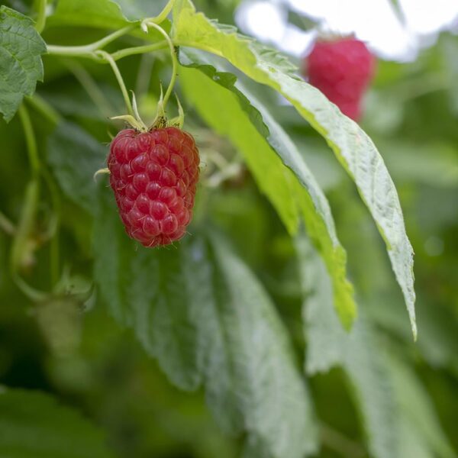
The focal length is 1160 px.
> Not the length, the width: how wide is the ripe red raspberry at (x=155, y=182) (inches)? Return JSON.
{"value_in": 0.7}
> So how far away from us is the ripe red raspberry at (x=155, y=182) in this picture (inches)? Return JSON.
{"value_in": 8.9}
